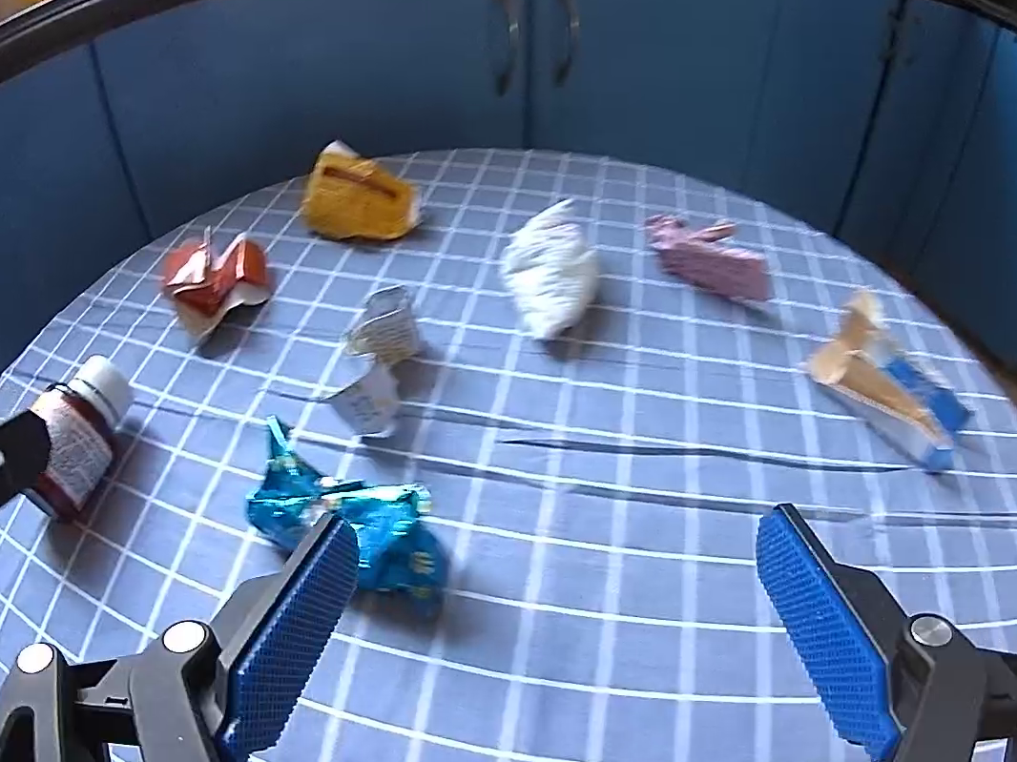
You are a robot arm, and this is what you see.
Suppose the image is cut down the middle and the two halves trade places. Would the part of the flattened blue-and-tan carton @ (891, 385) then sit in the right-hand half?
no
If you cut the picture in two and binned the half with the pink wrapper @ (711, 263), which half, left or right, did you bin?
right
